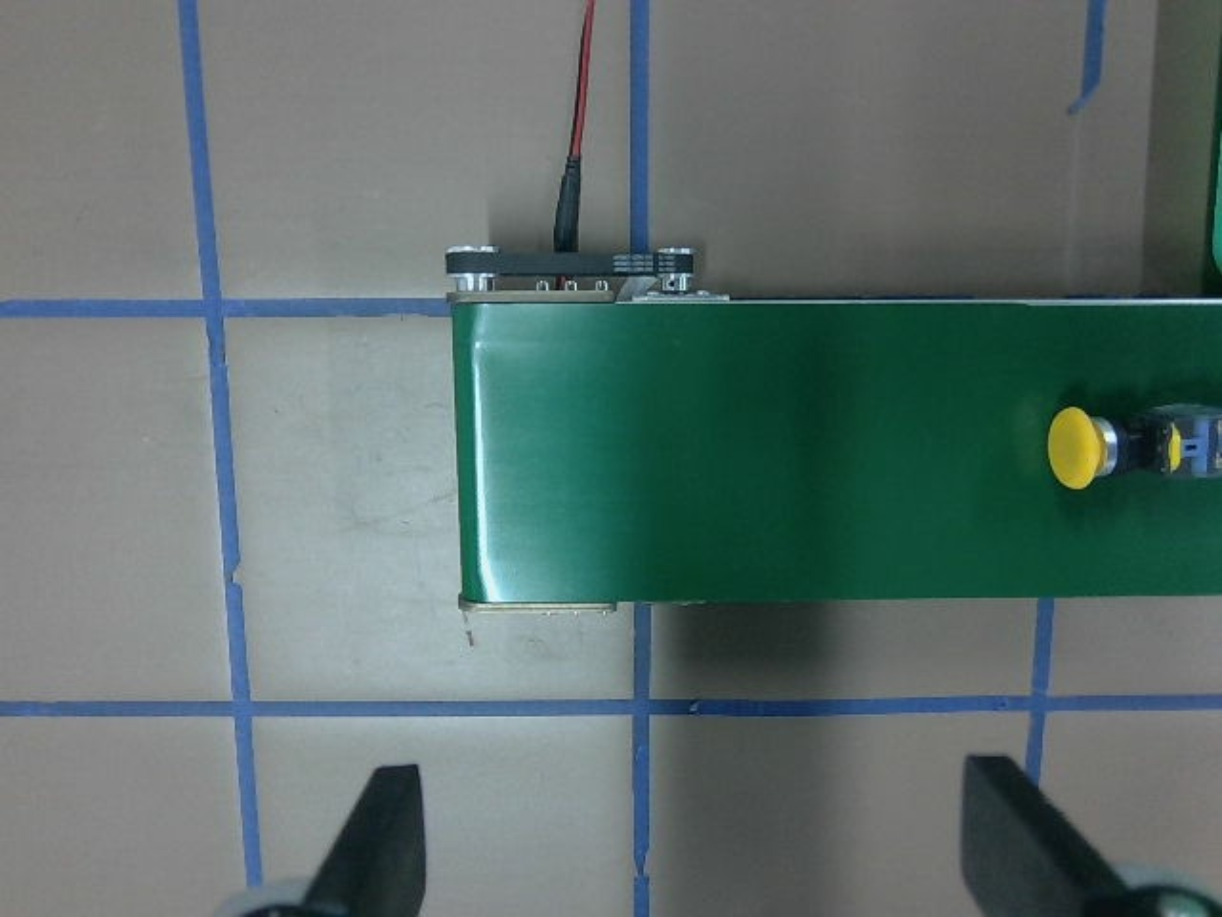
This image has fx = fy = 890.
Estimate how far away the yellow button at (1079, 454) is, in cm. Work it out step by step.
True size: about 3.2 cm
Edge pixels: (1051, 426), (1098, 473)
Apparent size = sqrt((1098 - 1051)^2 + (473 - 426)^2) = 66 px
Distance = focal length * true size / apparent size = 890 * 3.2 / 66 = 43.2 cm
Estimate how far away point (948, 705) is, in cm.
53.8
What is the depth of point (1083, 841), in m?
0.117
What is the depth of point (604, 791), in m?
0.545
